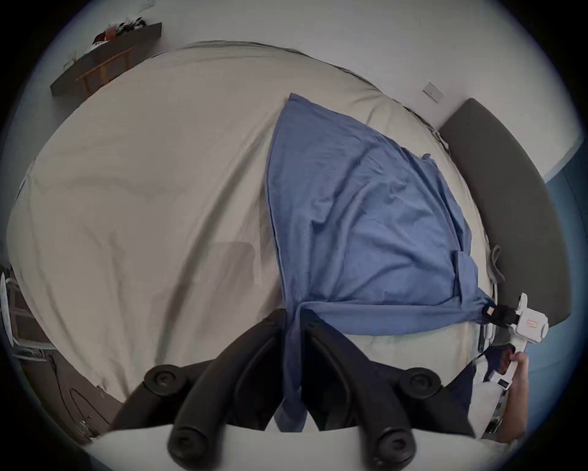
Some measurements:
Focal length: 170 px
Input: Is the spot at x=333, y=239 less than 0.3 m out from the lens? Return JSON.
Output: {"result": true}
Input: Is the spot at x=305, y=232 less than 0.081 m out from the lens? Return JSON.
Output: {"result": false}
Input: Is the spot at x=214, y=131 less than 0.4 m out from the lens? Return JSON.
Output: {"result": true}
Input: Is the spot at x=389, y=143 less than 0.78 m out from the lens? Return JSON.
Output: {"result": true}
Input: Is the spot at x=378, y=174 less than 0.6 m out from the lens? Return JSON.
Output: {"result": true}
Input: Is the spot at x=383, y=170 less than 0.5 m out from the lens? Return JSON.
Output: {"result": true}
